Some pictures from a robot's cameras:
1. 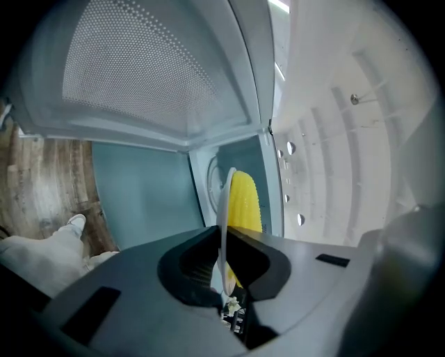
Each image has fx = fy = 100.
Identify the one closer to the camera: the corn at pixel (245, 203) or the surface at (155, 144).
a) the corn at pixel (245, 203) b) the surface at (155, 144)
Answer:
a
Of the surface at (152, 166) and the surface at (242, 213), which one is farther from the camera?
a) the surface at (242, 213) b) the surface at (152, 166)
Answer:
b
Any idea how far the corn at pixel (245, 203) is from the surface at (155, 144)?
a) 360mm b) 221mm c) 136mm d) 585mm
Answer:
b
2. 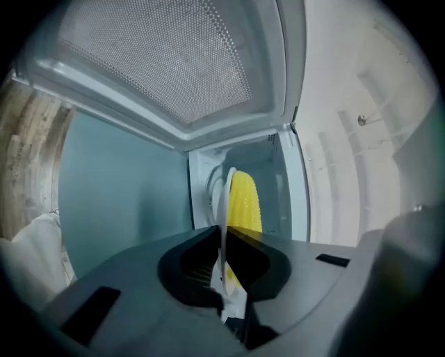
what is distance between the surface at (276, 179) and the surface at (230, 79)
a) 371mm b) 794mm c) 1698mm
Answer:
a
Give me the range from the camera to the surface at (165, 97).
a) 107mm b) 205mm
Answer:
a
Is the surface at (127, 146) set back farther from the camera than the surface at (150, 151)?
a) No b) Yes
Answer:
a
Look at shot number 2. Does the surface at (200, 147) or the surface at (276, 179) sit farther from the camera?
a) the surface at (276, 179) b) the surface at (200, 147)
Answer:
a
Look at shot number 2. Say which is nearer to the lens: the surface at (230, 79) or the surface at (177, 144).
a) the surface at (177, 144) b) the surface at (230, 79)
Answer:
b
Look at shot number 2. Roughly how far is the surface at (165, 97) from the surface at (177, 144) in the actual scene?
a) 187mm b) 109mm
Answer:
b
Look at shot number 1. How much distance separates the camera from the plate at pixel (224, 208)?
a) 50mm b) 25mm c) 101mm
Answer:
c
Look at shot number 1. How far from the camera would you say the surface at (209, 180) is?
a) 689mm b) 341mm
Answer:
b
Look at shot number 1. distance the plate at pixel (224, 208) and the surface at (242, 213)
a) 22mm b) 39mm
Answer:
a
